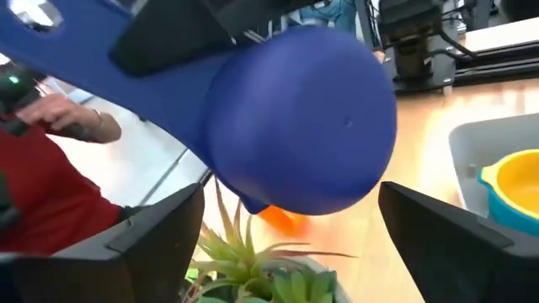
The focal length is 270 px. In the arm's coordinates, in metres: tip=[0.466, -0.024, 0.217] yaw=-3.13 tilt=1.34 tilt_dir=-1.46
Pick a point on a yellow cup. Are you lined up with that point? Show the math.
Yellow cup: pixel (514, 182)
Spot straight below the gripper: (294, 197)
Gap right in the image ≈ 0.172 m
Gap up in the image ≈ 0.120 m
Image right, in the arm's axes = (cos(yaw), sin(yaw)) = (cos(-3.13), sin(-3.13)) = (-1.000, -0.012)
Image up, in the arm's axes = (-sin(yaw), cos(yaw)) = (0.012, -1.000)
Move = gap right · image right + gap up · image up = 0.172 · (-1.000, -0.012) + 0.120 · (0.012, -1.000) = (-0.171, -0.122) m
New position = tip + move = (0.466, -0.024) + (-0.171, -0.122) = (0.295, -0.146) m
Distance to move = √((-0.171)² + (-0.122)²) = 0.210 m
Lined up (within 0.02 m)? 0.210 ≥ 0.02, so no
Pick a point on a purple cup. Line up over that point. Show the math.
Purple cup: pixel (294, 118)
Spot straight below the gripper: (294, 197)
Gap right in the image ≈ 0.013 m
Gap up in the image ≈ -0.002 m
Image right, in the arm's axes = (cos(yaw), sin(yaw)) = (cos(-3.13), sin(-3.13)) = (-1.000, -0.012)
Image up, in the arm's axes = (-sin(yaw), cos(yaw)) = (0.012, -1.000)
Move = gap right · image right + gap up · image up = 0.013 · (-1.000, -0.012) + (-0.002) · (0.012, -1.000) = (-0.013, 0.002) m
New position = tip + move = (0.466, -0.024) + (-0.013, 0.002) = (0.453, -0.022) m
Distance to move = √((-0.013)² + 0.002²) = 0.013 m
Lined up to begin with (within 0.02 m)? 0.013 < 0.02, so yes
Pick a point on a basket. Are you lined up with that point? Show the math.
Basket: pixel (488, 156)
Spot straight below the gripper: (294, 197)
Gap right in the image ≈ 0.172 m
Gap up in the image ≈ 0.158 m
Image right, in the arm's axes = (cos(yaw), sin(yaw)) = (cos(-3.13), sin(-3.13)) = (-1.000, -0.012)
Image up, in the arm's axes = (-sin(yaw), cos(yaw)) = (0.012, -1.000)
Move = gap right · image right + gap up · image up = 0.172 · (-1.000, -0.012) + 0.158 · (0.012, -1.000) = (-0.170, -0.160) m
New position = tip + move = (0.466, -0.024) + (-0.170, -0.160) = (0.296, -0.184) m
Distance to move = √((-0.170)² + (-0.160)²) = 0.233 m
Lined up (within 0.02 m)? 0.233 ≥ 0.02, so no
